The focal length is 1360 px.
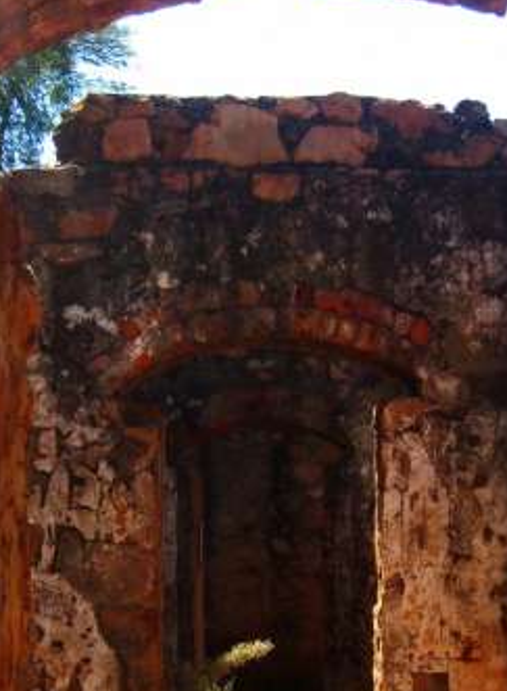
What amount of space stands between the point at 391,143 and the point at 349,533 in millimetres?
4151

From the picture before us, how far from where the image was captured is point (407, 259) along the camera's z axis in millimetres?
6434

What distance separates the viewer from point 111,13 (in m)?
2.65

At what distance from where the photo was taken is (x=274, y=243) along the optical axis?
6.45 metres

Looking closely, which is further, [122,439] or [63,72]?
[63,72]

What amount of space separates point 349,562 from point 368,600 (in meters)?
0.48

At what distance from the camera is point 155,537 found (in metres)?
6.28

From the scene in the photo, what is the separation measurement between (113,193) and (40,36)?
3.91 meters

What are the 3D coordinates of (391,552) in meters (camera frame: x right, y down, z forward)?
(0.65, 0.97, 6.30)

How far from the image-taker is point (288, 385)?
976 centimetres

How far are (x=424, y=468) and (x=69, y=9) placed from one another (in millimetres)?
4115

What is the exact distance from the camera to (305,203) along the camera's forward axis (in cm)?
651

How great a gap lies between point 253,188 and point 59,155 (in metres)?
0.94

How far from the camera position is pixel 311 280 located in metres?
6.40

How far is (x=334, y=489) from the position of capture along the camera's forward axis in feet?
35.3

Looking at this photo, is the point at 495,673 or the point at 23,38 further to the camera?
the point at 495,673

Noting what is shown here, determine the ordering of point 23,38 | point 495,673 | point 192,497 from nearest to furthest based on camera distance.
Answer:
point 23,38, point 495,673, point 192,497

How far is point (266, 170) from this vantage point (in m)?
6.56

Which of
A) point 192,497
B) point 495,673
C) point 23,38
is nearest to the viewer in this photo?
point 23,38

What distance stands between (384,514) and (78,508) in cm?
143

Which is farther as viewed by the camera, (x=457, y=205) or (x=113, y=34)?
(x=113, y=34)

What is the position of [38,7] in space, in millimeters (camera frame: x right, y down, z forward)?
(-383, -601, 2531)

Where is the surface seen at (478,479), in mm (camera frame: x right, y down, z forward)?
(1065, 628, 6353)
